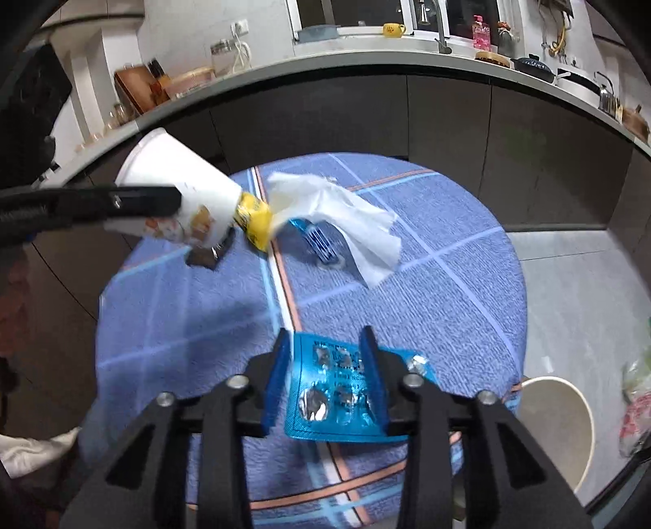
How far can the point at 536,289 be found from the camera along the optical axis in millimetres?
791

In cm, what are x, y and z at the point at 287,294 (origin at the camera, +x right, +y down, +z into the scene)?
(-3.7, 2.2, 23.5)

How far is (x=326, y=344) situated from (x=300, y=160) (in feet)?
1.407

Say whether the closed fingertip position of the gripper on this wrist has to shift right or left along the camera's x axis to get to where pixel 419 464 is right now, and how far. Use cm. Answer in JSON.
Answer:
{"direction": "right", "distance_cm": 2.2}

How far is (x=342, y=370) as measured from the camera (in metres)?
0.122

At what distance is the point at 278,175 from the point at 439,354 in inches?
10.95

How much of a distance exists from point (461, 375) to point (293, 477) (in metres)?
0.135

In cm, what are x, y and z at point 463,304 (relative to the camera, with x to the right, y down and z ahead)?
(11.9, 2.9, 19.3)

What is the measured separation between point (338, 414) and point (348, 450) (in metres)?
0.052

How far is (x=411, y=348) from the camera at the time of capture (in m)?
0.177

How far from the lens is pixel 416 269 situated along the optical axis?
23.2 cm

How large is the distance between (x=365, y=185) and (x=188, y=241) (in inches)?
11.14

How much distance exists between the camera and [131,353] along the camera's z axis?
0.201 metres

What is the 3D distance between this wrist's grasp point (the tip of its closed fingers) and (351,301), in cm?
9.3

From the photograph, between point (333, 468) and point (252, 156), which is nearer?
point (333, 468)

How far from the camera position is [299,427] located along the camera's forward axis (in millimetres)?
99

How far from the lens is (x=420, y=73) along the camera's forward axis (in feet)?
1.943

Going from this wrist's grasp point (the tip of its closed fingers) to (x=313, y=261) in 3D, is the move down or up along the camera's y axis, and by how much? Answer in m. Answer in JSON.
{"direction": "up", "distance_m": 0.047}

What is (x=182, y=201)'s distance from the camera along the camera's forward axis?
4.99 inches

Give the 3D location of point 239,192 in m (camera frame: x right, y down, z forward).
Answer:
(-0.059, -0.053, 0.156)

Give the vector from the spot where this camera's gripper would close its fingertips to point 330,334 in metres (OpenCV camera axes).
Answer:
(0.002, 0.015, 0.069)

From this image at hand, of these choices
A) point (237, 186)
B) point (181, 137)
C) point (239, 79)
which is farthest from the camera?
point (181, 137)

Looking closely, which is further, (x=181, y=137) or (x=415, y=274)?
(x=181, y=137)

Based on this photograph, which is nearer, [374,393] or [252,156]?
[374,393]

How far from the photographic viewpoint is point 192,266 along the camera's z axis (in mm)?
286

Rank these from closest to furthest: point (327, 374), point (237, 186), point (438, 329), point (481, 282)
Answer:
point (327, 374)
point (237, 186)
point (438, 329)
point (481, 282)

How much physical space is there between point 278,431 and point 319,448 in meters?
0.032
